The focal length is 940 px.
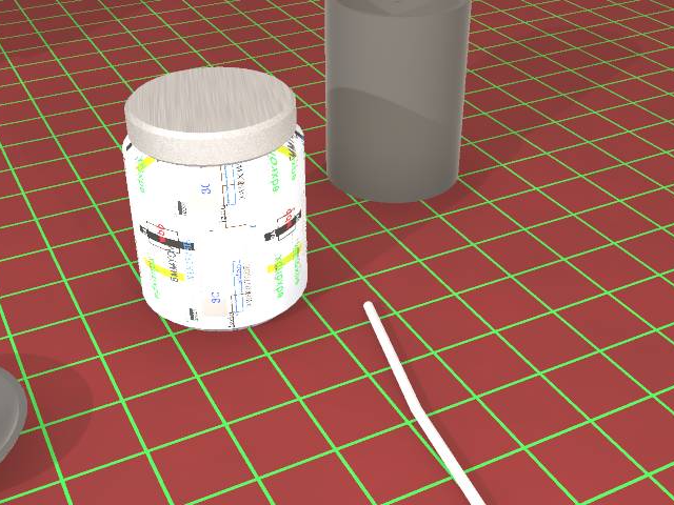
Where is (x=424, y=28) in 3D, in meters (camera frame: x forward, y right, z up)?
(0.462, 0.043, 0.110)

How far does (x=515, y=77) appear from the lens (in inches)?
26.06

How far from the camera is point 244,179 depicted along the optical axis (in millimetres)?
374

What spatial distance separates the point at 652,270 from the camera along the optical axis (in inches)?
18.04

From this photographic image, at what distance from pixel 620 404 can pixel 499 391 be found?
48 mm

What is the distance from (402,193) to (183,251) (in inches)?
6.30

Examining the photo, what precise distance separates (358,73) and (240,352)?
16.3cm

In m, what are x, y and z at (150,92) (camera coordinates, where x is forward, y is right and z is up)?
(0.397, -0.079, 0.068)

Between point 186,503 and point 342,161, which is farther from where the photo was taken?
point 342,161

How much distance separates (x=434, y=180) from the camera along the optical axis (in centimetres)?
51.4

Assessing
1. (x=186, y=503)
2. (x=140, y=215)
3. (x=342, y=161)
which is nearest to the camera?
(x=186, y=503)

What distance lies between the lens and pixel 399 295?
17.39 inches

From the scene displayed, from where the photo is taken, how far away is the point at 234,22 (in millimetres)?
759

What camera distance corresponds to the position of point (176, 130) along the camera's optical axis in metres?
0.365

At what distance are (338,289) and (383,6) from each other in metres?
0.179

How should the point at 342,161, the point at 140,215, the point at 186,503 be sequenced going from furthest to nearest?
the point at 342,161
the point at 140,215
the point at 186,503

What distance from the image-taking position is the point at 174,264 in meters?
0.396

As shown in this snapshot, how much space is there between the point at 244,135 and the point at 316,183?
0.551 ft

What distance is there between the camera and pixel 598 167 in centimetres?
54.8

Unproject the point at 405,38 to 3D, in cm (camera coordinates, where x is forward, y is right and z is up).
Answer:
(46.3, 3.4, 10.6)

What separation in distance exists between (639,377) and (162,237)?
20.8 centimetres
